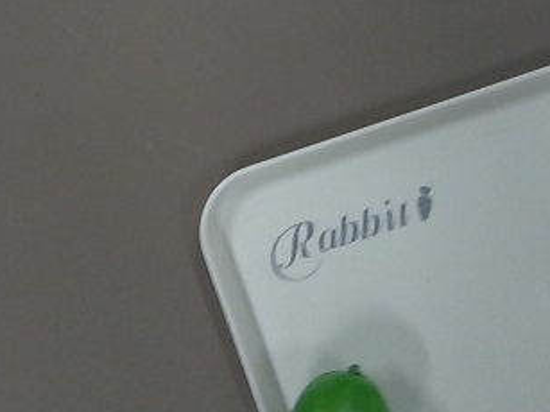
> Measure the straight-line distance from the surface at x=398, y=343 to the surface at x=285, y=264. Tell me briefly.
Estimated: 67 mm.
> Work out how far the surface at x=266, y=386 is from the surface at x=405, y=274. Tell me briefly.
Estimated: 89 mm.
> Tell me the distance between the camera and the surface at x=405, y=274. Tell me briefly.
420 mm.
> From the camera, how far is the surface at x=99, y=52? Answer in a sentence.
I'd estimate 425 mm.
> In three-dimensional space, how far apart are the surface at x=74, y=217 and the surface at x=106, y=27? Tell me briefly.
Estimated: 101 mm.
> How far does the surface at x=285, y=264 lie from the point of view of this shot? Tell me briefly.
About 424 mm.
